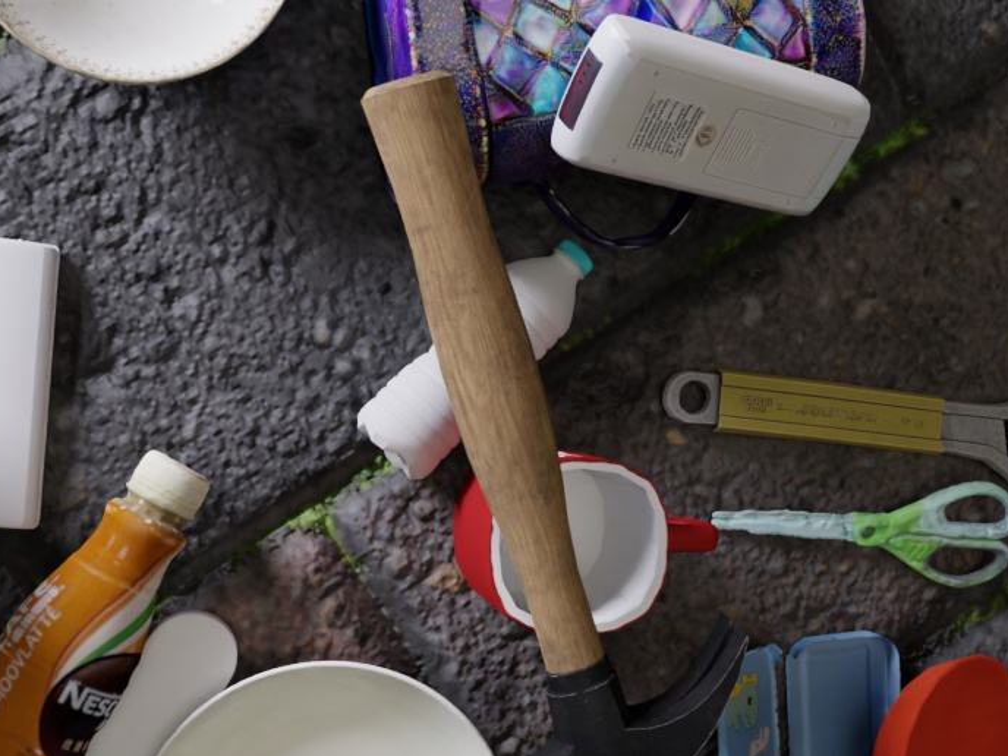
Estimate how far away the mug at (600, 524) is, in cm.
64.1
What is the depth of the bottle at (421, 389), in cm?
64.6
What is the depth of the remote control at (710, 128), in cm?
56.5
